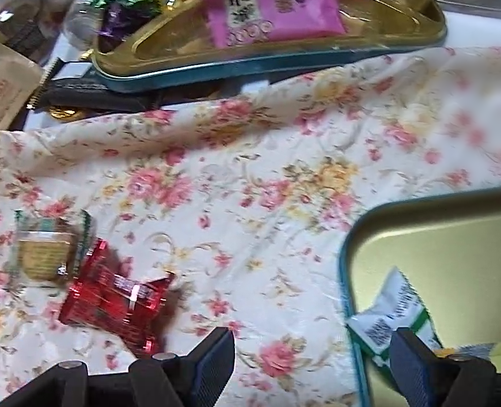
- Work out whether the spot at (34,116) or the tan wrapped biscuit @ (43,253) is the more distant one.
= spot at (34,116)
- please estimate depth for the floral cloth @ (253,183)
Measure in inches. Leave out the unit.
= 12.4
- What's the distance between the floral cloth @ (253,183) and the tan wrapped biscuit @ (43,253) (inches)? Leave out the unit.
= 6.5
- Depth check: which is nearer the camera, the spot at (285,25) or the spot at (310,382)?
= spot at (310,382)
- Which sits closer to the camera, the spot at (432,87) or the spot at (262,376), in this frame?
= spot at (262,376)
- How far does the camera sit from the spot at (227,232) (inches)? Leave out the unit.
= 11.8
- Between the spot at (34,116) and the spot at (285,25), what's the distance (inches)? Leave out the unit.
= 9.5
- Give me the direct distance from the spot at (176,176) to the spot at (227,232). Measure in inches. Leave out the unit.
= 2.6
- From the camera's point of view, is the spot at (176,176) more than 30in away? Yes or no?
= No.
